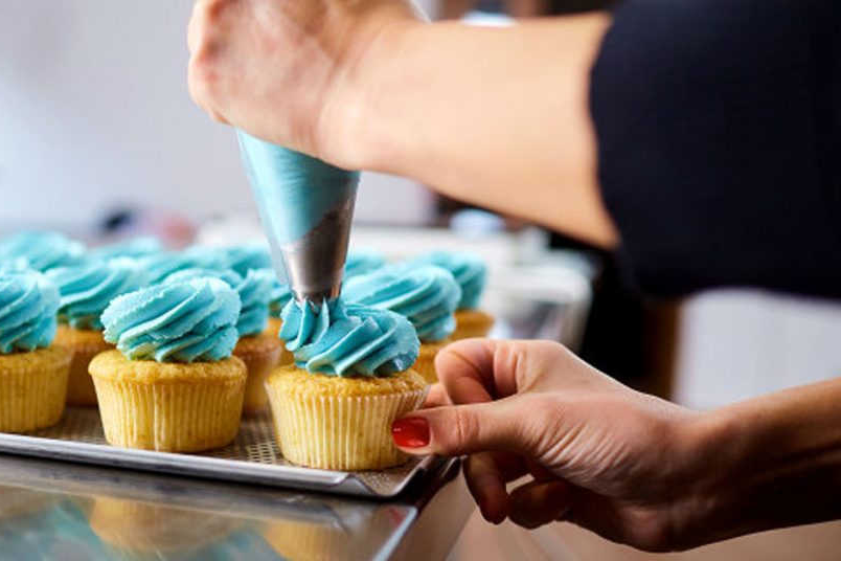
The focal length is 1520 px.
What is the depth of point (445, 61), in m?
0.545
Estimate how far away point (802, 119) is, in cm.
47.0
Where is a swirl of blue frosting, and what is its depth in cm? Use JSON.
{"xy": [175, 321], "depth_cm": 74.0}
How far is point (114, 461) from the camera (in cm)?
69.1
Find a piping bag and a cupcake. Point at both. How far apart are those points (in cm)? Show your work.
Piping bag: pixel (301, 215), depth ≈ 66.4 cm
Cupcake: pixel (172, 368), depth ≈ 75.5 cm
Difference in the image plane ≈ 9.7 cm
Depth difference = 75.5 - 66.4 = 9.1 cm
Straight-line distance = sqrt(difference in the image plane^2 + depth difference^2) = sqrt(9.7^2 + 9.1^2) = 13.3 cm
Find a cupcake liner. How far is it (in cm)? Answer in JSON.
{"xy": [168, 402], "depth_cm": 74.2}
